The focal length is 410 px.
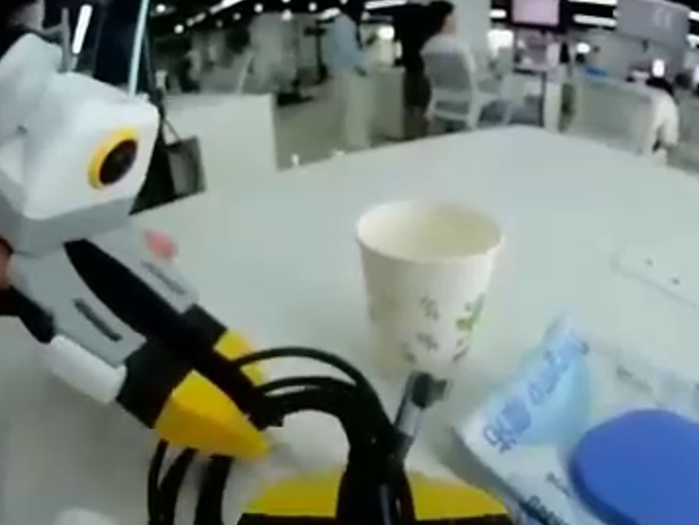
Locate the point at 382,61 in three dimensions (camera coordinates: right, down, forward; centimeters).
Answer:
(29.8, -194.0, 367.2)

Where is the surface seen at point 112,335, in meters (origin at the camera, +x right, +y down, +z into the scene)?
(-0.089, 0.026, 0.135)

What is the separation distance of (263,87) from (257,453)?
16.290 ft

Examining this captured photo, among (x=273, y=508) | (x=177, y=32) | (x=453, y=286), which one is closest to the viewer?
(x=273, y=508)

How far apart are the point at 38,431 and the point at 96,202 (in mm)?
151

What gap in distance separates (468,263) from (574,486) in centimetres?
10.9

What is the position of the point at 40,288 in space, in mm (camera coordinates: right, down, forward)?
(-114, 7, 122)

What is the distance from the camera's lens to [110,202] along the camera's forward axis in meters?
0.16

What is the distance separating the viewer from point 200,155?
179.7cm

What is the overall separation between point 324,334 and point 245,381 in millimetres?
89

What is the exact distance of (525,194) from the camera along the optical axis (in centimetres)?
47.8

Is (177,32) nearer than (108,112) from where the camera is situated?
No

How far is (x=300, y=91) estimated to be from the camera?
4610 mm

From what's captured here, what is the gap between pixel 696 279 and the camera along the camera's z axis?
0.950 ft

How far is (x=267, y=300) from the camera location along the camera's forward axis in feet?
0.97

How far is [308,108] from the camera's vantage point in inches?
174.56

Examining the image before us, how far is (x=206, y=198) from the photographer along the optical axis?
514mm

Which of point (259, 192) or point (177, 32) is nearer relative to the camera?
point (259, 192)

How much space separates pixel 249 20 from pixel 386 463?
17.301 ft

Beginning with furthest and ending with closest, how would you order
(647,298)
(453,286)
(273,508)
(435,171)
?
1. (435,171)
2. (647,298)
3. (453,286)
4. (273,508)

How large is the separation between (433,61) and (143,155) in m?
2.93

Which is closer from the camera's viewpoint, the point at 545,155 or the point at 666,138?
the point at 545,155

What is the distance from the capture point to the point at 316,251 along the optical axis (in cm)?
36.2
